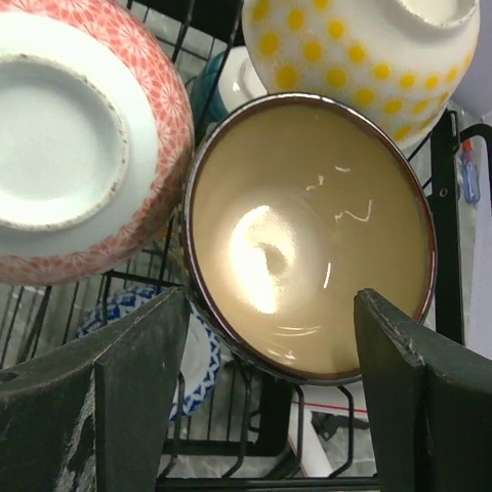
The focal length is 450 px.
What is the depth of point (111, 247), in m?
0.149
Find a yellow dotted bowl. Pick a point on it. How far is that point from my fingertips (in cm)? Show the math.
Where the fingertips would meet: pixel (270, 300), depth: about 14.9 cm
Yellow dotted bowl: pixel (377, 53), depth: about 17.8 cm
Forward = object depth - fingertip depth = 17.8 - 14.9 = 2.9 cm
Right of the fingertips: about 4.2 cm
Down from the fingertips: about -9.5 cm
Distance = sqrt(forward^2 + right^2 + down^2) = sqrt(2.9^2 + 4.2^2 + (-9.5)^2) = 10.8 cm
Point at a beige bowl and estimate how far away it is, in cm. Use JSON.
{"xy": [308, 228], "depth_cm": 20.5}
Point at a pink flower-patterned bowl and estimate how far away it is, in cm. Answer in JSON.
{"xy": [18, 113], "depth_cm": 11.8}
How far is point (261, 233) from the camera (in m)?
0.199
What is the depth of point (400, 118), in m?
0.197
